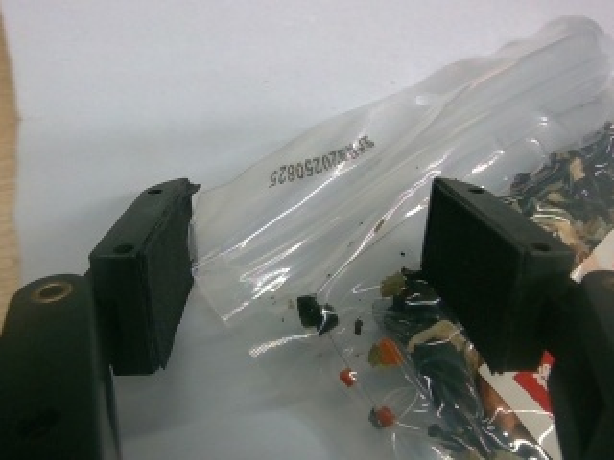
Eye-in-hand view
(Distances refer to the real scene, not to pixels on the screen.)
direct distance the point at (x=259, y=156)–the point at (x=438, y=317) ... 6 centimetres
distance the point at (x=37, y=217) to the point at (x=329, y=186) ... 7 centimetres
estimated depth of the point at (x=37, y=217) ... 9 centimetres
